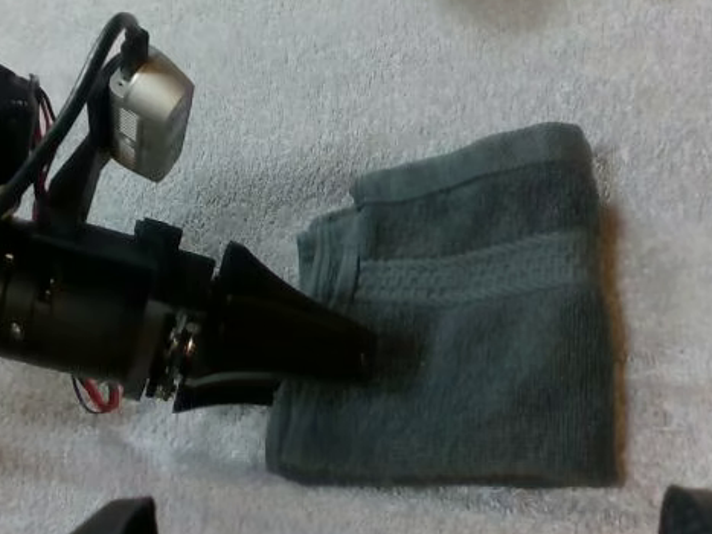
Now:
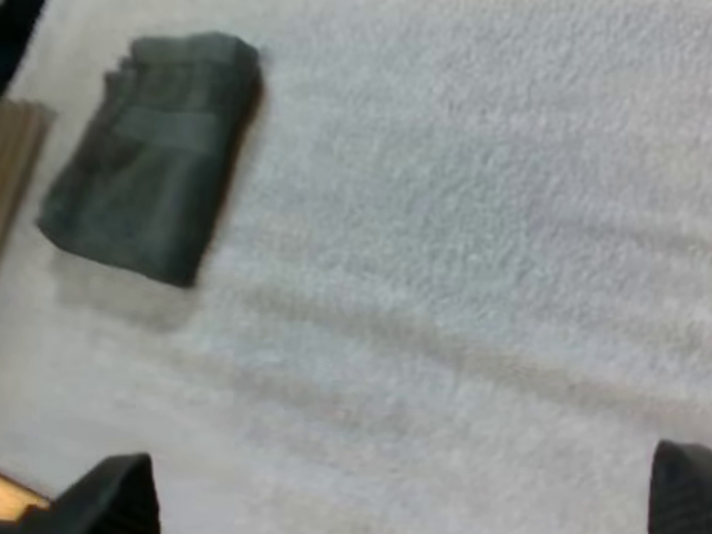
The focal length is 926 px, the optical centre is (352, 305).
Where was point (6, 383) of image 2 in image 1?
out of view
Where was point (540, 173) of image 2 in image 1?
hidden
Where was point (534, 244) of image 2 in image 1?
hidden
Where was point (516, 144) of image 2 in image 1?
hidden
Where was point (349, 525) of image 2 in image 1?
out of view
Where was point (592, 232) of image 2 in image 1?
hidden
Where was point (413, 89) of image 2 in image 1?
hidden
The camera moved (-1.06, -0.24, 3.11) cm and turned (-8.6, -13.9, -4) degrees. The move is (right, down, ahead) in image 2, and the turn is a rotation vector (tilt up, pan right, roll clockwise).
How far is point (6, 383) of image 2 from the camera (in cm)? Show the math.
Match in image 1: out of view, so can't triangulate
Estimated depth ≈ 64.6 cm
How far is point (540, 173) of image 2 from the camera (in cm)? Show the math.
Match in image 1: hidden, so can't triangulate
Estimated depth ≈ 42.7 cm
